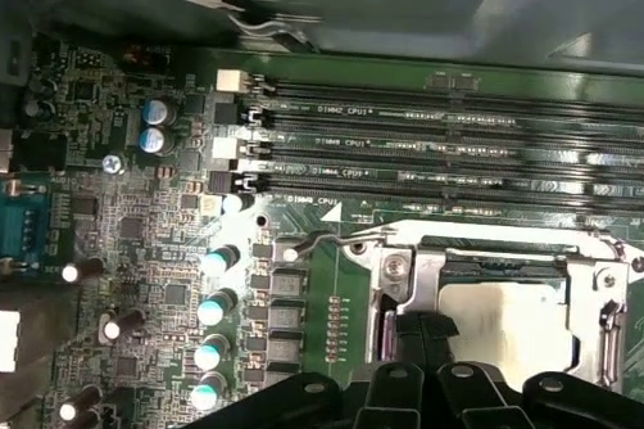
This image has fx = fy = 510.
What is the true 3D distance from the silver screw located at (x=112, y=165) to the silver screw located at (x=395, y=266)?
About 9.8 centimeters
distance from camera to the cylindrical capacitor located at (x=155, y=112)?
About 16.0 centimeters
